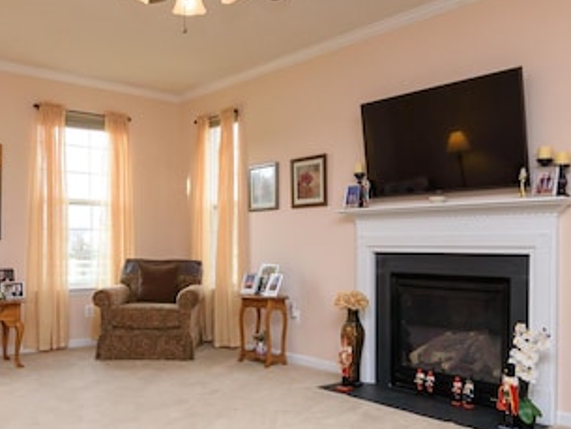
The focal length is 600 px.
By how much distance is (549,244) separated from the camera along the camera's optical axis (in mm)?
3591

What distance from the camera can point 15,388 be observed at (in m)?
4.17

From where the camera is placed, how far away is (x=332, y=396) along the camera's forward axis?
4.07 metres

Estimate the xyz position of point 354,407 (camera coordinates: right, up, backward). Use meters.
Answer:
(0.45, -1.25, -3.79)

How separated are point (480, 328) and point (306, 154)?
213cm

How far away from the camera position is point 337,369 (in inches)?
191

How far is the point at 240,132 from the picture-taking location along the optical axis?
5937mm

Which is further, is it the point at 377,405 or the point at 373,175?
the point at 373,175

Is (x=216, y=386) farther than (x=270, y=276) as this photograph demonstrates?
No

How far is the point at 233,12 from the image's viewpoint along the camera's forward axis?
4.39 metres

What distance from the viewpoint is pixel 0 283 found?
17.2ft

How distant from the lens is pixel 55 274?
5.67 meters

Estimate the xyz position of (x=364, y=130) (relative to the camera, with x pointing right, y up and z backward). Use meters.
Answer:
(0.59, 0.62, -4.63)

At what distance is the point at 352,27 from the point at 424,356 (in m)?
2.53

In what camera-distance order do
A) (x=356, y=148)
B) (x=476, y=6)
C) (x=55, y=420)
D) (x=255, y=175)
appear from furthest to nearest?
1. (x=255, y=175)
2. (x=356, y=148)
3. (x=476, y=6)
4. (x=55, y=420)

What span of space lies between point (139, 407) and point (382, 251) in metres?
2.08

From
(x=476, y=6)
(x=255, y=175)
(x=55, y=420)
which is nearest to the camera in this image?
(x=55, y=420)

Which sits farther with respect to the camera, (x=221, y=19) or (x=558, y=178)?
(x=221, y=19)

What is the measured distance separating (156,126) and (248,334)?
2.54 m

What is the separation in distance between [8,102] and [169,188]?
185 centimetres

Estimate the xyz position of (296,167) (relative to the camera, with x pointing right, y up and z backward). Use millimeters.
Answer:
(93, 396, -5343)

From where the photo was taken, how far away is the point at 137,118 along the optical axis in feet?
21.4

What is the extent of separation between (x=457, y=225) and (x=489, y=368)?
3.12ft
